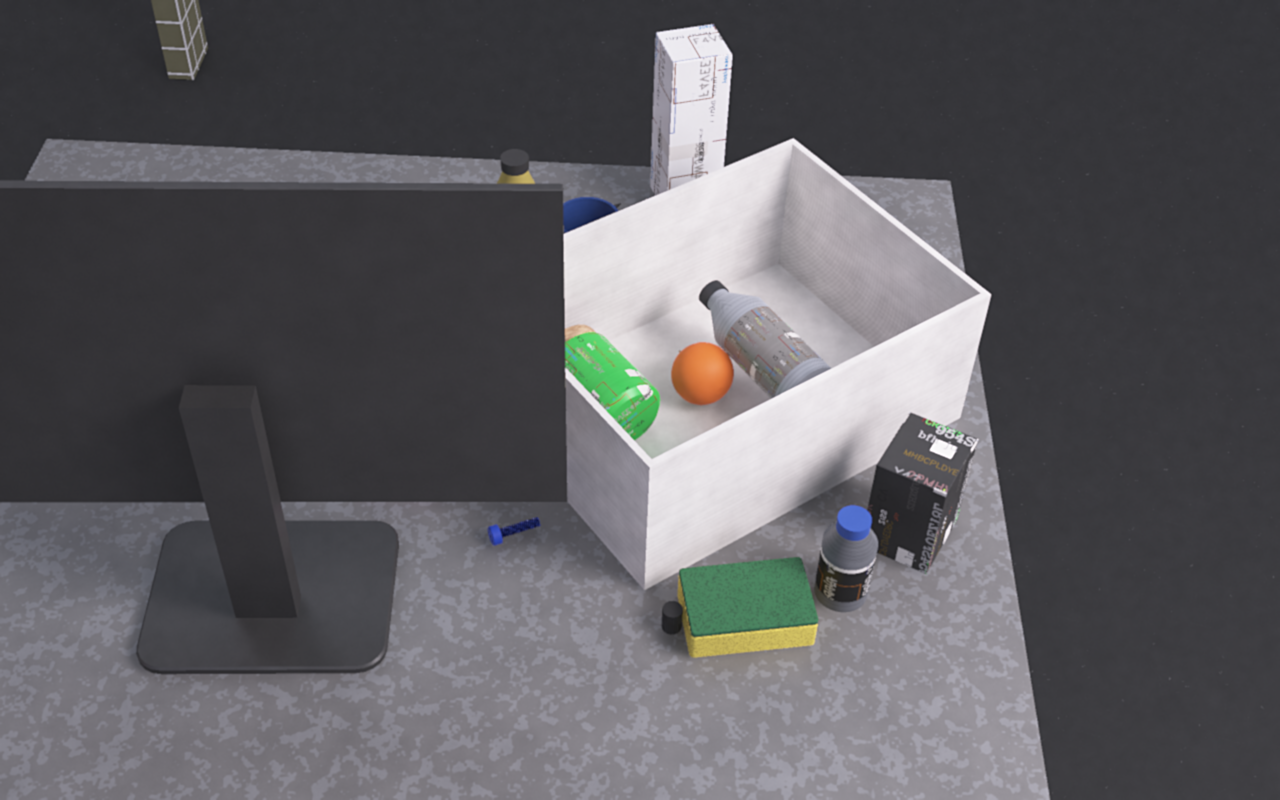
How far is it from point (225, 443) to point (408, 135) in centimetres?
189.4

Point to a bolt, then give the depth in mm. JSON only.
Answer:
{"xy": [510, 530], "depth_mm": 1452}

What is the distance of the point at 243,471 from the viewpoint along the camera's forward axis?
123.8 cm

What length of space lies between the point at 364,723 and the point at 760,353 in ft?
1.72

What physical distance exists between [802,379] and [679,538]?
0.695ft

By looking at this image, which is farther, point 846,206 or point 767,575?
point 846,206

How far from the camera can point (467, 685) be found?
4.411 ft

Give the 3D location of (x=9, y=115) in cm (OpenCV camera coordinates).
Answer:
(-124.6, -56.2, 303.4)

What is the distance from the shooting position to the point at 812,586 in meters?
1.43

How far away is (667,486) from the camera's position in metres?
1.34

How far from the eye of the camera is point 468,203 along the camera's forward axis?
108.3 cm

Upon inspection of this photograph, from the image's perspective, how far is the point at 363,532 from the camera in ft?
4.76

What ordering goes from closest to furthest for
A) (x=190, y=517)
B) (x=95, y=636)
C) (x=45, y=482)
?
(x=45, y=482)
(x=95, y=636)
(x=190, y=517)

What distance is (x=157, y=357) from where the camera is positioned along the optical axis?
1.18 meters

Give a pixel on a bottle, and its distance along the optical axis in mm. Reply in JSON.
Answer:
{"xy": [846, 561], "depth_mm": 1359}

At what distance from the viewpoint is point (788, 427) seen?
1397 millimetres

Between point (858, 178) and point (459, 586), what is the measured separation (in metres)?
0.77

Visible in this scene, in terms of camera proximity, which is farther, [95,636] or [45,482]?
[95,636]

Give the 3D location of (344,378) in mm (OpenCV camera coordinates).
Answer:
(-232, -17, 1203)
